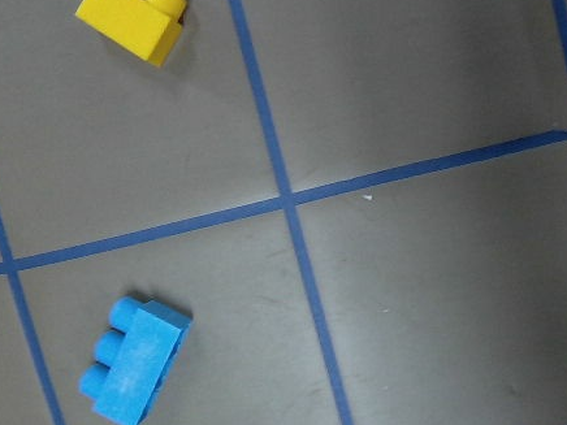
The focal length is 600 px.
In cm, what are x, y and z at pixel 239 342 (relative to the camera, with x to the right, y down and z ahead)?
(-3.6, 10.7, 49.9)

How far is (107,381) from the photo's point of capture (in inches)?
19.09

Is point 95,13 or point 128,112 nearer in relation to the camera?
point 95,13

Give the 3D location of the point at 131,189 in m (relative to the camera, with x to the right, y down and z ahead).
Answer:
(-0.122, -0.019, 0.502)

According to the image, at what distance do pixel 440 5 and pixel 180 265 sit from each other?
11.43 inches

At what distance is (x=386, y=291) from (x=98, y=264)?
23.8 centimetres

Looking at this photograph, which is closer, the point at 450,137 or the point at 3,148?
the point at 450,137

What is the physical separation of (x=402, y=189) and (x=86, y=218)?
10.15 inches

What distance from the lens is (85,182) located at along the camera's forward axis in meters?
0.51

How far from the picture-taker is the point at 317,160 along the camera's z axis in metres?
0.48

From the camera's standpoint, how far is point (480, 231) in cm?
46.5

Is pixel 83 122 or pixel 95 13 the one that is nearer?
pixel 95 13

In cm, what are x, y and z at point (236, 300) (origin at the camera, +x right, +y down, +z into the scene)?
(-3.9, 7.3, 49.7)

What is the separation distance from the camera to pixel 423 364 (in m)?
0.48

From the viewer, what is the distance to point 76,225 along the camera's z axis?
511 millimetres

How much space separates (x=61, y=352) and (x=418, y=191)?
1.066 feet

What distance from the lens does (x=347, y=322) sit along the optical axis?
0.49 metres

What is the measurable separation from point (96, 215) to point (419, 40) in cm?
29.3

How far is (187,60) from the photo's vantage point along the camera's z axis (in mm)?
489

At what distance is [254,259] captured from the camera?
49.3cm

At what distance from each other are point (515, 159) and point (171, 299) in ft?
0.98
